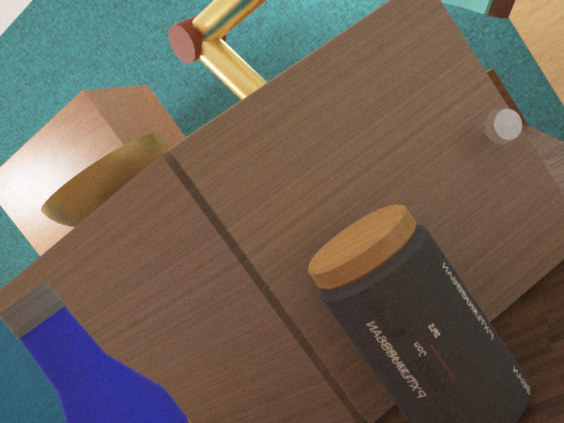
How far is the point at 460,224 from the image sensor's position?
0.391 metres

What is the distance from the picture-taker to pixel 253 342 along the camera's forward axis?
38.7 cm

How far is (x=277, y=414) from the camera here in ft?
1.332

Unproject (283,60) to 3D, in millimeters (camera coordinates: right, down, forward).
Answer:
(10, -862, 2780)

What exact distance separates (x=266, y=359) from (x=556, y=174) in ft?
1.420

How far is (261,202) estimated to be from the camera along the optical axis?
360 millimetres

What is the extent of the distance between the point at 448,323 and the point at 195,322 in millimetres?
209

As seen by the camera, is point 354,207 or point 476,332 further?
point 354,207

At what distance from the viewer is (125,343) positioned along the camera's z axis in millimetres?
440

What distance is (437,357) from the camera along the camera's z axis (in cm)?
27.8

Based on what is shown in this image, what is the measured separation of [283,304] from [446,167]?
170 mm

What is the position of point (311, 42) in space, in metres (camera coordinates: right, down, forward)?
(0.168, -0.944, 2.714)

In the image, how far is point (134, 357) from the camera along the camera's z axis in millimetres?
443

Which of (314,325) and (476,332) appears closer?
(476,332)

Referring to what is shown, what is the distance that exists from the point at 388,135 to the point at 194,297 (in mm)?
201

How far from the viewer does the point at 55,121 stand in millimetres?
1894

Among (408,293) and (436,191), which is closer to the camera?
(408,293)
